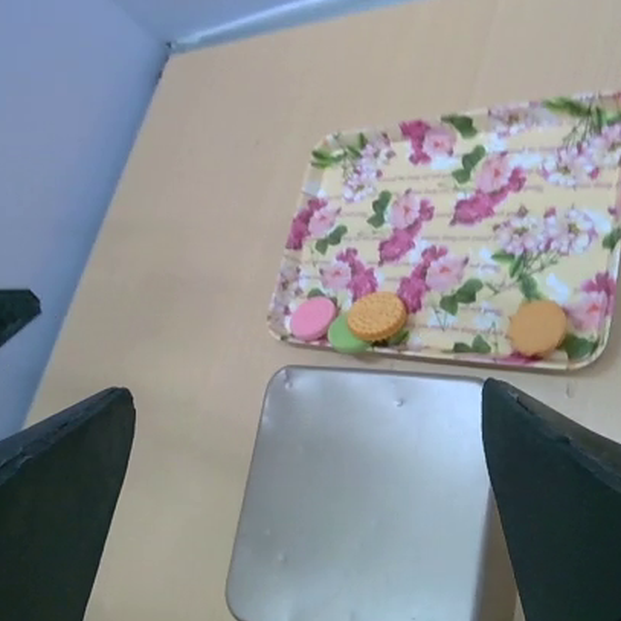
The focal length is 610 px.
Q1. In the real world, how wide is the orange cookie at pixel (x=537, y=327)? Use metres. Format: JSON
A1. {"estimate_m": 0.039}

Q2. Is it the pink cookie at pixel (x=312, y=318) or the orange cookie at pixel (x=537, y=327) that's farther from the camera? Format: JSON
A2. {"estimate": "pink cookie"}

